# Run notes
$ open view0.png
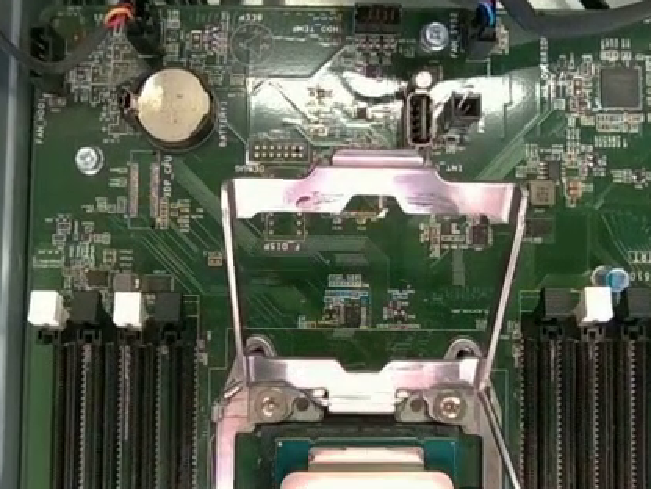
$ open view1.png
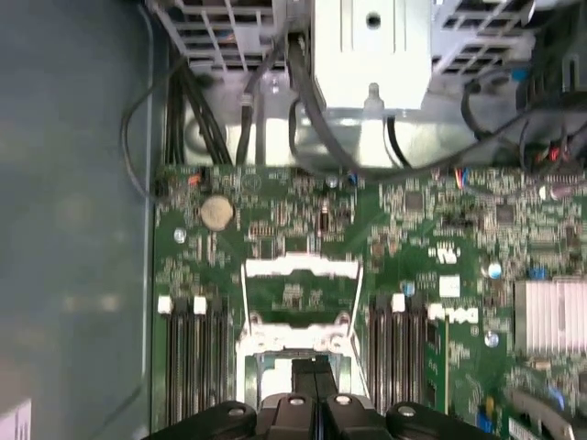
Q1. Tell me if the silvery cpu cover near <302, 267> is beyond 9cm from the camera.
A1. yes

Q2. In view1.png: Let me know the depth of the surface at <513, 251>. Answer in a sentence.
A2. The camera's distance to the surface at <513, 251> comes out to 22.8cm.

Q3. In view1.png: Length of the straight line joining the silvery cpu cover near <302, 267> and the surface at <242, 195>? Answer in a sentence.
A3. The distance of the silvery cpu cover near <302, 267> from the surface at <242, 195> is about 5.8cm.

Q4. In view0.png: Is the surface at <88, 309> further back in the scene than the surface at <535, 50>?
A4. no

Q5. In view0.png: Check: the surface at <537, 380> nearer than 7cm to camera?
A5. no

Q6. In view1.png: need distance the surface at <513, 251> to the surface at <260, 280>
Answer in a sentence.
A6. The surface at <513, 251> and the surface at <260, 280> are 16.0cm apart.

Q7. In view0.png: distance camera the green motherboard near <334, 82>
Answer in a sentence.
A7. The z-distance from the camera to the green motherboard near <334, 82> is 17.3cm.

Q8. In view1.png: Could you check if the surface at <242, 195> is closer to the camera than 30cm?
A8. yes

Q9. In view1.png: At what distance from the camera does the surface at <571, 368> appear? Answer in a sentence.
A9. The surface at <571, 368> has a depth from the camera of 22.5cm.

